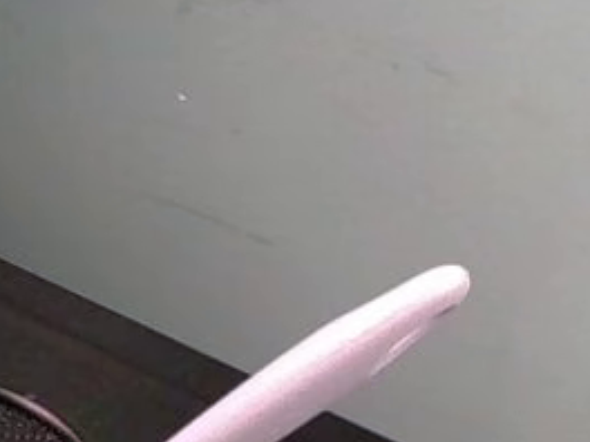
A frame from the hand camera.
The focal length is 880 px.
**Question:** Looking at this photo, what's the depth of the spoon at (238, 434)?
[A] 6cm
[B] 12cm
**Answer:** B

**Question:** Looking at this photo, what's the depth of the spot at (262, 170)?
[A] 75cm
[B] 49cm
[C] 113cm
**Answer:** A

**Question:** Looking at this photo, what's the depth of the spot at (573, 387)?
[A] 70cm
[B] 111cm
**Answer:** A

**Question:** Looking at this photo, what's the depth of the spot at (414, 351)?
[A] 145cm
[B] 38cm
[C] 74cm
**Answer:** C

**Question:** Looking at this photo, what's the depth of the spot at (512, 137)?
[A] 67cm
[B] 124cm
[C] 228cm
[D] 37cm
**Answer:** A

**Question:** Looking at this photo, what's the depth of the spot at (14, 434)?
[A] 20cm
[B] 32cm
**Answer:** A

